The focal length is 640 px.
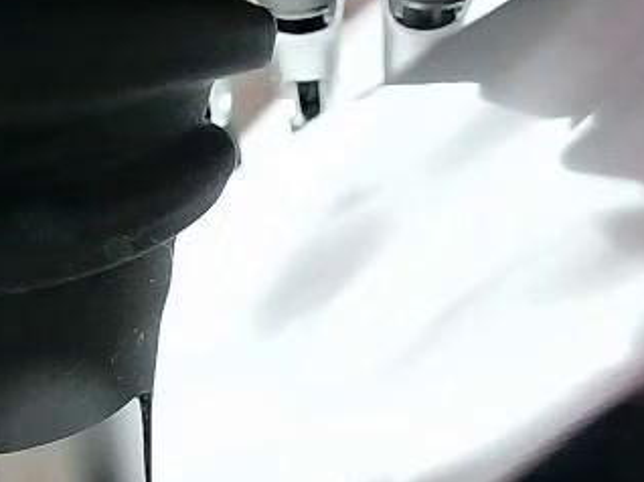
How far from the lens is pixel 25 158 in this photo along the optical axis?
5.3 centimetres

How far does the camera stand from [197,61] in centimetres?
6.5

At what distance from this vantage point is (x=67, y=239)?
0.056 metres

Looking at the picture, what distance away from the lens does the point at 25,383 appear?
0.213 ft

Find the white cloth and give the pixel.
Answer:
(466, 290)

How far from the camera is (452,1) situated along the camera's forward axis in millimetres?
108

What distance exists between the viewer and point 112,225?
5.8 cm

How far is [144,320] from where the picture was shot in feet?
0.232

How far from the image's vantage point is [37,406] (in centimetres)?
6.7
